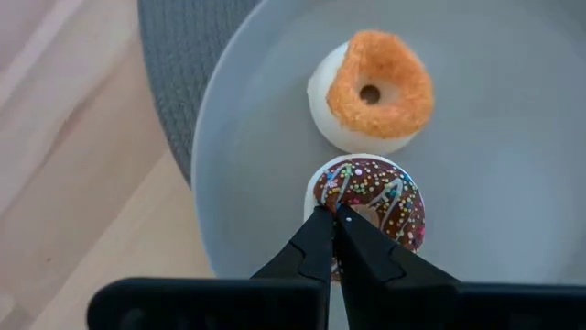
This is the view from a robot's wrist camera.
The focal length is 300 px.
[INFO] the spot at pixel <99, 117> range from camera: 154 millimeters
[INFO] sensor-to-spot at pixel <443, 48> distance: 139 millimeters
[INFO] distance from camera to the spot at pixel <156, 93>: 152 millimeters
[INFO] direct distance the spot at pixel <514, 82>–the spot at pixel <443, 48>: 37 millimeters
